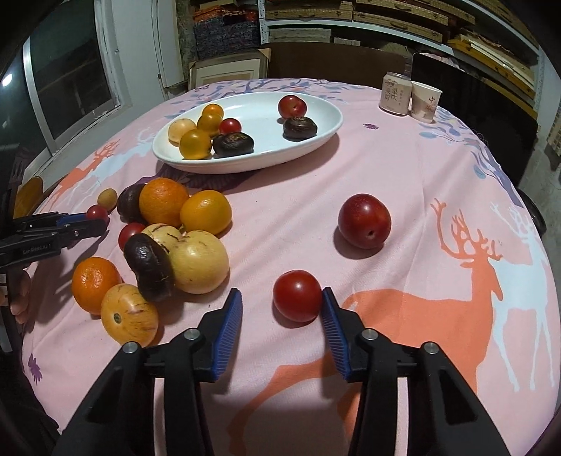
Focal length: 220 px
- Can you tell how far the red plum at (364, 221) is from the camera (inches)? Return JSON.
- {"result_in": 5.2}
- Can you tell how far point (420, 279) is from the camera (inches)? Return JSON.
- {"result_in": 5.3}
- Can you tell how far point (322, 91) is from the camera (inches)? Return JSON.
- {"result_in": 16.9}
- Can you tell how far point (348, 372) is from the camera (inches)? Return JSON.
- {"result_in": 2.3}
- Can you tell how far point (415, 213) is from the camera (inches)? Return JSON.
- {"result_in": 6.3}
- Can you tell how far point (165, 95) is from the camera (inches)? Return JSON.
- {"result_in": 45.3}
